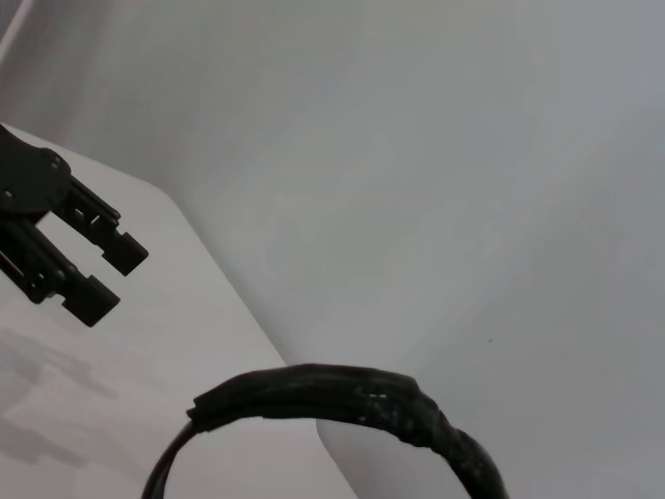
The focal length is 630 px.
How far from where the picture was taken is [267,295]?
0.649m

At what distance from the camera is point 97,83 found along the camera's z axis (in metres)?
1.045

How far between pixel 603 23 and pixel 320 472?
0.403 meters

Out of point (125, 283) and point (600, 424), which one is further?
point (125, 283)

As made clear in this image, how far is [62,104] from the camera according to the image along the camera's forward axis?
1.114 meters

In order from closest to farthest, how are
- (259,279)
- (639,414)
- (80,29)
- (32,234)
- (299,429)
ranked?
(32,234) → (639,414) → (299,429) → (259,279) → (80,29)

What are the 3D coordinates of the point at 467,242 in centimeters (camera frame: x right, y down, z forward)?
(10.4, -0.7, 51.3)

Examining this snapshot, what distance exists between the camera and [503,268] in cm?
48.7

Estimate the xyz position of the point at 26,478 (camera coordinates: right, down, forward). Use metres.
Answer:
(-0.151, 0.110, 0.306)

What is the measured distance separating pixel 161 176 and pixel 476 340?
1.705 feet

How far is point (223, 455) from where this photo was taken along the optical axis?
1.374 feet

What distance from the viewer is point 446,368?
1.633 feet

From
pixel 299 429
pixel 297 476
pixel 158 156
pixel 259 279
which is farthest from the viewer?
pixel 158 156

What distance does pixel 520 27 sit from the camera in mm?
532

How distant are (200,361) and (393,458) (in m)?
0.173

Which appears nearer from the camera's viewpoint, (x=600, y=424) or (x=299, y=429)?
(x=600, y=424)

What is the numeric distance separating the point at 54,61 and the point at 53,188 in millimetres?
1028

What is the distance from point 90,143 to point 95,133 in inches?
0.70

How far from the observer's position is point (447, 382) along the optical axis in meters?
0.494

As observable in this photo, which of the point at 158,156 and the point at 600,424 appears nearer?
the point at 600,424

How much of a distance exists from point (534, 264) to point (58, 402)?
0.334 metres

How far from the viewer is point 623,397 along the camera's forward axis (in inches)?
16.17

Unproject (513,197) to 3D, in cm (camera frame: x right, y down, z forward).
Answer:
(13.7, -4.3, 49.7)
